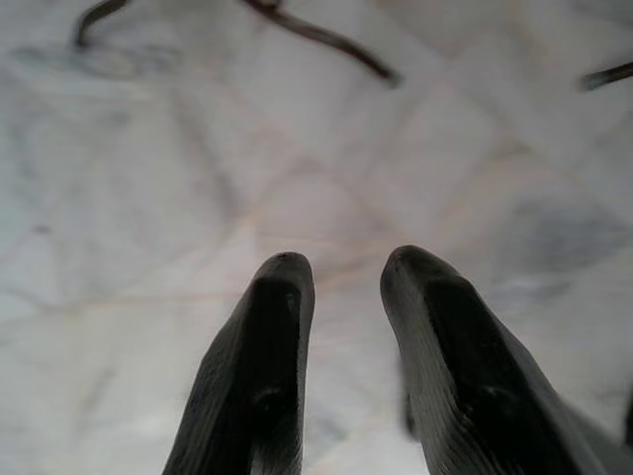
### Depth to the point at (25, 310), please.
About 79.5cm.

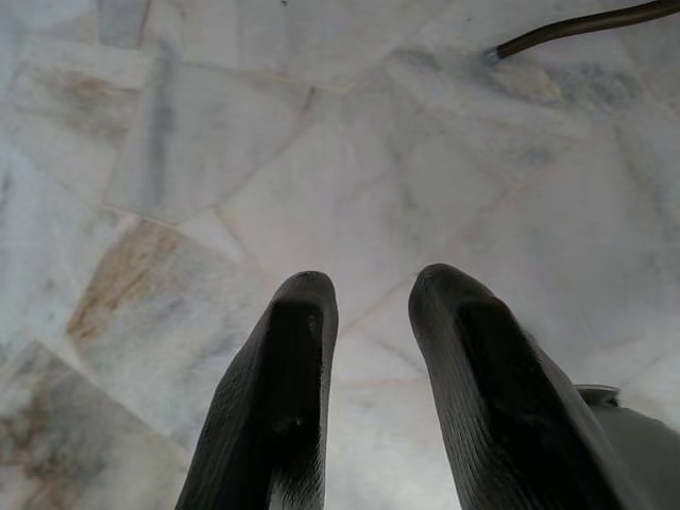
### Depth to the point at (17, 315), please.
About 86.3cm.

